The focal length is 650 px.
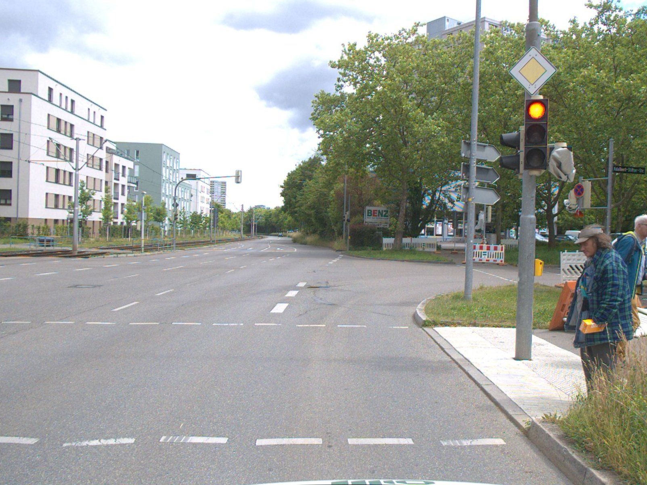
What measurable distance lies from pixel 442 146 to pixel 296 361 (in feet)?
126

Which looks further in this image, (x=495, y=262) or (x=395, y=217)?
(x=395, y=217)

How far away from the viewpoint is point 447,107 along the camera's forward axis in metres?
44.3

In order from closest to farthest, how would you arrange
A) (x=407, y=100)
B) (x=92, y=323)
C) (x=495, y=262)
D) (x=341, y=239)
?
(x=92, y=323)
(x=495, y=262)
(x=407, y=100)
(x=341, y=239)

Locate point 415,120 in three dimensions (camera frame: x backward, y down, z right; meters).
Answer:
(-40.91, -7.34, 5.84)

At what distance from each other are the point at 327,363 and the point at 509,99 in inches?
1248

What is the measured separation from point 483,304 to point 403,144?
38301mm

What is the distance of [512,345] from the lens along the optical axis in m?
9.04

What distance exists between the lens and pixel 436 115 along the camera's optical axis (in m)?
41.4

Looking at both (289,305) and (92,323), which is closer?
(92,323)

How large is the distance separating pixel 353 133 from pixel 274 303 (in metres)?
28.9

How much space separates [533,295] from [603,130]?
75.2 ft

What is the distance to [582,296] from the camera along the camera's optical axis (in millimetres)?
5887

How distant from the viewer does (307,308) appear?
44.7ft

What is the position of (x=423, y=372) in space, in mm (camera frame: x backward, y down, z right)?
(-7486, 1429, 1154)

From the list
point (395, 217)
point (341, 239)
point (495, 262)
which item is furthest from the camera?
point (341, 239)

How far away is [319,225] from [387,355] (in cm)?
7119

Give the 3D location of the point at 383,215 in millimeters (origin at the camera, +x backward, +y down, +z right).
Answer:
(-55254, -2176, 5075)

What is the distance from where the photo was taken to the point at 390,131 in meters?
41.9

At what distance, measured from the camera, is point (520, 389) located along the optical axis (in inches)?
252

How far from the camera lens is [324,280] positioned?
69.3ft

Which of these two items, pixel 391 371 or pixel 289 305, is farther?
pixel 289 305

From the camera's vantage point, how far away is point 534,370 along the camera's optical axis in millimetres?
7256
